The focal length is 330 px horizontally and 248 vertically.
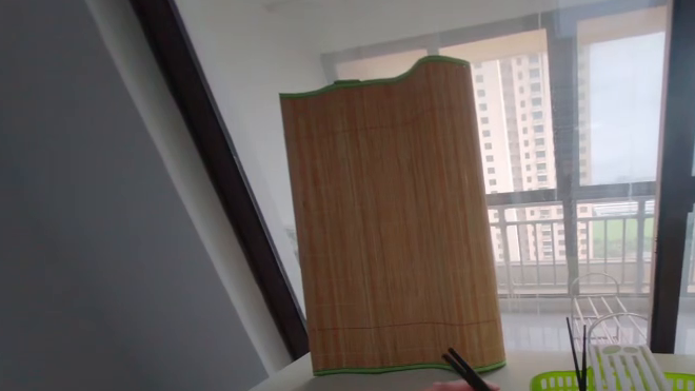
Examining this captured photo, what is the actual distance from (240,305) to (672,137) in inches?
50.71

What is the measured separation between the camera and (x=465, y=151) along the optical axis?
0.683m

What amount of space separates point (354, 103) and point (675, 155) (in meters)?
0.680

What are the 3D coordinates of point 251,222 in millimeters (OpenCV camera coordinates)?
(-260, 116, 1180)

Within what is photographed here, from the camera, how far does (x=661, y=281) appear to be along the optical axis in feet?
1.727

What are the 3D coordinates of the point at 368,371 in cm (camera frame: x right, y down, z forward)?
(1.6, 52.4, 72.4)

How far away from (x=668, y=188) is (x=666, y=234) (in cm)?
12.6

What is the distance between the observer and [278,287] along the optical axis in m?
1.174

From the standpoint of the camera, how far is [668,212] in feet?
1.695

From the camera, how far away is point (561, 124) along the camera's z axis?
168.1 cm

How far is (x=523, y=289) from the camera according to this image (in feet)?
8.205

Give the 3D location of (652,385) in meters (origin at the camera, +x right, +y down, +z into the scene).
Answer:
(0.287, 0.244, 0.204)

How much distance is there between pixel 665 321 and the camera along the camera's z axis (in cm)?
52.1

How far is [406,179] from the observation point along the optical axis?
2.465 ft

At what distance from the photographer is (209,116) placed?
1.156 meters
